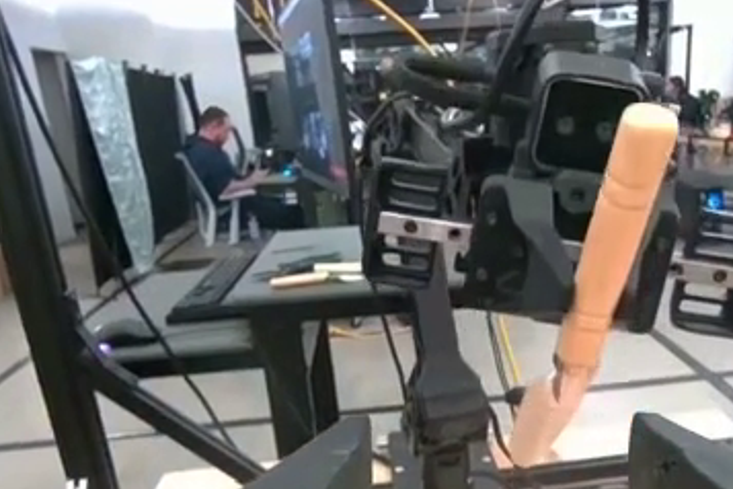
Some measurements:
Give an estimate of the overall length of the wooden tool handle seen at <645, 132>. (Unit: centimeters) A rough figure will do.
=> 9 cm
Need depth of the wooden tool handle seen at <645, 132> from the camera. (Unit: centimeters) A rough figure will do.
=> 19 cm
Could you tell me the width of the wooden tool handle seen at <645, 132>? (Unit: centimeters) A rough figure will do.
=> 2 cm
